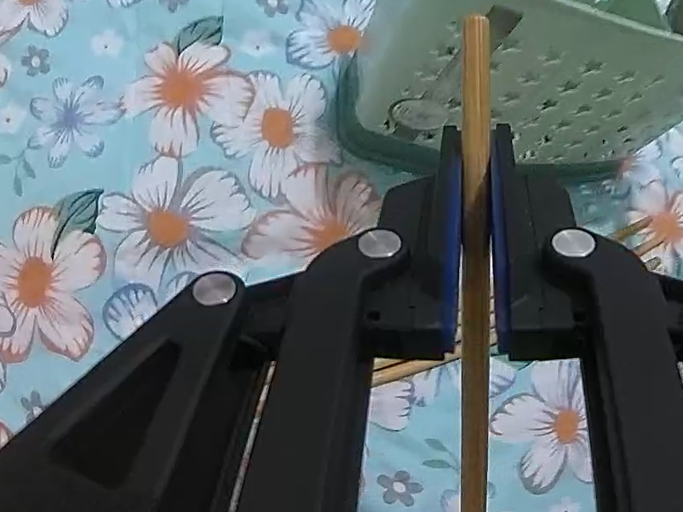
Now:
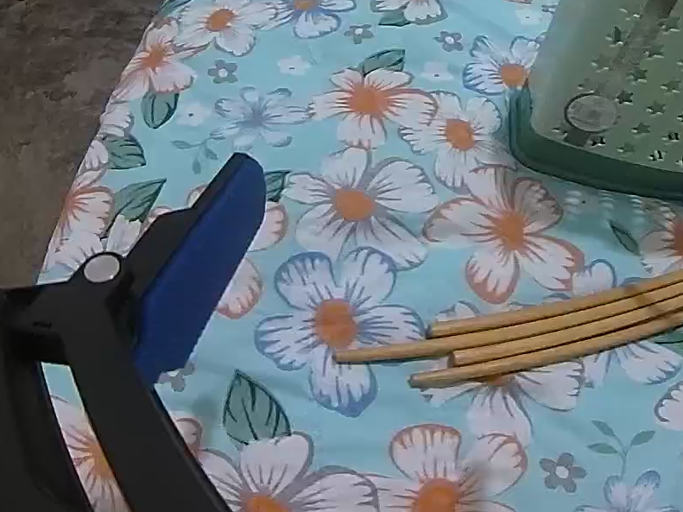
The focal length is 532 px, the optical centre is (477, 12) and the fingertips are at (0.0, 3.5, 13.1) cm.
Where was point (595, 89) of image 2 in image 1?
[422, 94]
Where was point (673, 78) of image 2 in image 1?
[512, 90]
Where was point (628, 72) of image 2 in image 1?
[459, 82]
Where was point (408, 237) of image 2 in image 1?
[227, 256]
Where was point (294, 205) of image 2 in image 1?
[109, 234]
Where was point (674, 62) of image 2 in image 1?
[514, 78]
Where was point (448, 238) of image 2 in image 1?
[268, 255]
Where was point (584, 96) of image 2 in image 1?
[410, 100]
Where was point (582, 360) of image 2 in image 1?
[411, 379]
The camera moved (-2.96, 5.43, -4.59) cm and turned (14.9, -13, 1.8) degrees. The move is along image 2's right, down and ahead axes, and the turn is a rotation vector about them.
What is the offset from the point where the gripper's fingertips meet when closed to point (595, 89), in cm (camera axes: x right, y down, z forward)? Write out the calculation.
Same point in image 1: (422, 94)
Lens distortion: small
Corrected for the turn = (422, 94) rotated by (-14.9, 13, -1.8) degrees = (550, 246)
Shift in y = 246 - 89 = 157 px
Pixels from centre = 246 - 12 = 234 px
Depth = (focal length · move down - pixels from centre · move ahead) / shift = (532 · 5.43 - 234 · (-4.59)) / 157 = (2888.76 - (-1074.06)) / 157 = 3962.82 / 157 = 25.2 cm
Right of the camera = (x - centre x) · depth / focal length = (595 - 477) · 25.2 / 532 = 5.6 cm
Down from the camera = (y - centre y) · depth / focal length = (89 - 12) · 25.2 / 532 = 3.6 cm
Offset = (right, down, depth) - fingertips = (5.6, 3.6, 25.2) - (0.0, 3.5, 13.1) = (5.6, 0.1, 12.1) cm
Between the fingers? no
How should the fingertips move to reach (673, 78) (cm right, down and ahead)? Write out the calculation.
Same point in image 1: (512, 90)
Lens distortion: small
Corrected for the turn = (512, 90) rotated by (-14.9, 13, -1.8) degrees = (651, 245)
Shift in y = 245 - 78 = 167 px
Pixels from centre = 245 - 12 = 233 px
Depth = (focal length · move down - pixels from centre · move ahead) / shift = (532 · 5.43 - 233 · (-4.59)) / 167 = (2888.76 - (-1069.47)) / 167 = 3958.23 / 167 = 23.7 cm
Right of the camera ≈ 9.2 cm
Down from the camera ≈ 3.1 cm
Offset = (right, down, depth) - fingertips = (9.2, 3.1, 23.7) - (0.0, 3.5, 13.1) = (9.2, -0.4, 10.6) cm
Between the fingers? no
